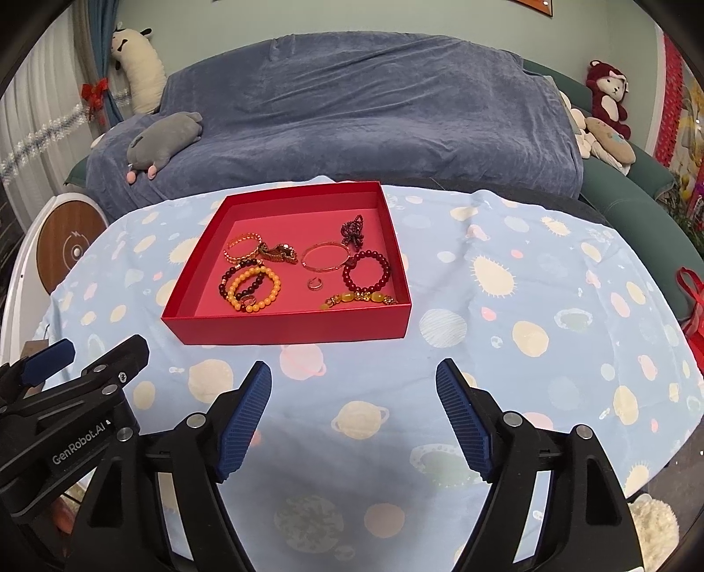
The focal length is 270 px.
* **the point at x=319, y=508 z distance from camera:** 0.157 meters
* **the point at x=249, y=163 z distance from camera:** 0.832 meters
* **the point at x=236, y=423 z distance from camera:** 0.073 meters
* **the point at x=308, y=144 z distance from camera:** 0.833 meters
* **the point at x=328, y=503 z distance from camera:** 0.160 meters
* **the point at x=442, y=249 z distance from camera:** 0.346 meters
